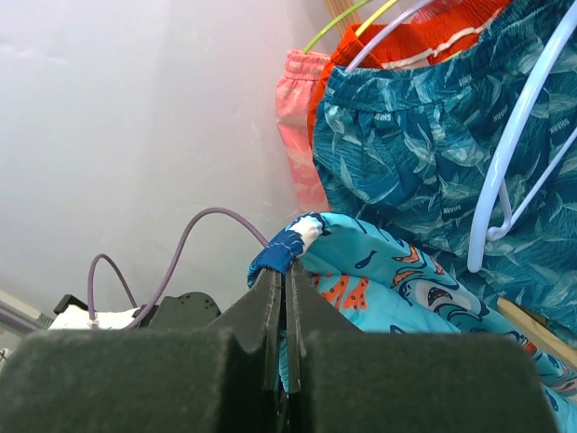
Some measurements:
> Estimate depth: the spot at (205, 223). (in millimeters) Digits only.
816
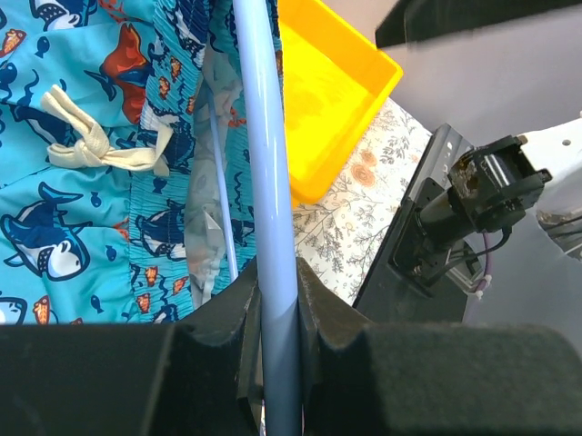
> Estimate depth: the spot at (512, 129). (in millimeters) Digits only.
628
